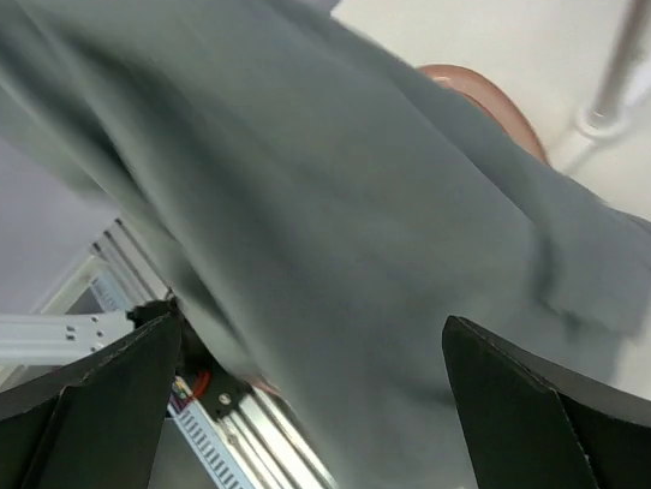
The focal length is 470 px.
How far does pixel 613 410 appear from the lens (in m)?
0.077

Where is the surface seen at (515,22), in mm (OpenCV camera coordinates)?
(271, -316, 686)

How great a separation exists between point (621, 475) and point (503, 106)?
51.6 centimetres

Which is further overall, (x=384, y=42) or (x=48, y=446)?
(x=384, y=42)

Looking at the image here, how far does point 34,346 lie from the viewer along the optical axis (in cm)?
47.5

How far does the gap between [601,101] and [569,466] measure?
56.5cm

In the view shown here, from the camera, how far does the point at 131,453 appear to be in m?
0.110

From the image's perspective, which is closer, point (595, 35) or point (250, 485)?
point (250, 485)

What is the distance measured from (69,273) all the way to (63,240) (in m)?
0.070

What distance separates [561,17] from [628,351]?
0.457m

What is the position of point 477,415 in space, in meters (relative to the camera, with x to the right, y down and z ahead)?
(0.039, 0.044, 0.121)

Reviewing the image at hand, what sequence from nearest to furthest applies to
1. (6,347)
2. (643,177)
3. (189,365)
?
(6,347) < (643,177) < (189,365)

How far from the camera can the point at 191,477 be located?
0.614 meters

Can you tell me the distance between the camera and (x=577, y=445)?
0.248 feet

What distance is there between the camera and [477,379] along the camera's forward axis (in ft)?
0.397

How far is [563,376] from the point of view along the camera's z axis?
0.316ft

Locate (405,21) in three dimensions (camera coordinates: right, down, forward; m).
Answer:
(0.125, -0.351, 0.756)

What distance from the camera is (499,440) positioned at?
10.7 centimetres

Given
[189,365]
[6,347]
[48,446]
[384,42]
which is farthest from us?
[384,42]

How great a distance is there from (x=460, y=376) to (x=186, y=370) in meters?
0.571

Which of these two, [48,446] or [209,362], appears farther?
[209,362]

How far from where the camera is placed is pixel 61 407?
0.081 meters

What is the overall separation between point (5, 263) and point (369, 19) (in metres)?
0.703
